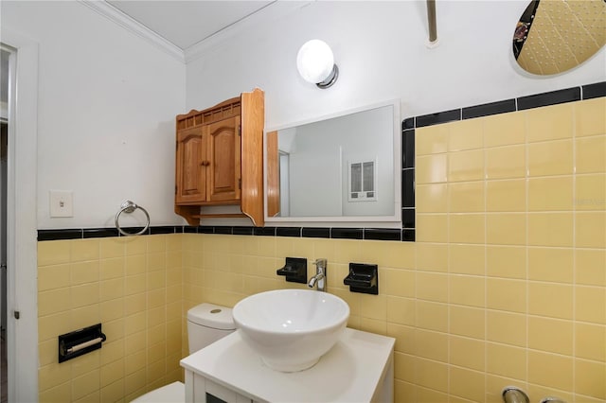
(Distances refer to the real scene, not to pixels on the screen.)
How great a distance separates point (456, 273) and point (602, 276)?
37cm

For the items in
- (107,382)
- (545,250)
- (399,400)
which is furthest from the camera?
(107,382)

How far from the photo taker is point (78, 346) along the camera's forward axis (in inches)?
46.0

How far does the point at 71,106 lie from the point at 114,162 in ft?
1.00

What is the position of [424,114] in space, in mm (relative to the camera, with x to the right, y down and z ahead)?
(489, -348, 1003)

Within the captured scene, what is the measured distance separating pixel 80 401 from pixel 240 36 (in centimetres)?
209

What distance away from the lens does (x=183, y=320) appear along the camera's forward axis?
66.3 inches

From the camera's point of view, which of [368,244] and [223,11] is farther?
[223,11]

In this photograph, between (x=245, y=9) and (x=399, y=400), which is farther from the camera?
(x=245, y=9)

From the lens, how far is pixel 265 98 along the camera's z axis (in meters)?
1.41

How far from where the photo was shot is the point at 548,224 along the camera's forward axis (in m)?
0.81

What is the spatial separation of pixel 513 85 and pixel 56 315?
2093 millimetres

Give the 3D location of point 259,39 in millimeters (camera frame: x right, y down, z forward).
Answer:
(-247, -931, 1432)

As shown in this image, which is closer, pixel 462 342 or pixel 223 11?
pixel 462 342

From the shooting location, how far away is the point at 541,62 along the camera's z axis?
838 millimetres

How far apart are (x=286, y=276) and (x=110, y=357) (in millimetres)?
1030

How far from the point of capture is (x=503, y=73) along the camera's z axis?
89 centimetres

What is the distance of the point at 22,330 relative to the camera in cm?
105

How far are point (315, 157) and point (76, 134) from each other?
1.18 metres

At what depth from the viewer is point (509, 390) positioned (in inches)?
32.7

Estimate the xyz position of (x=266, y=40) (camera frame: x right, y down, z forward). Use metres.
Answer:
(-0.21, -0.91, 1.41)

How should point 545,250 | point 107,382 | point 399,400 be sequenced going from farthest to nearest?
point 107,382, point 399,400, point 545,250

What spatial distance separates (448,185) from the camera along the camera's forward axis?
95 centimetres
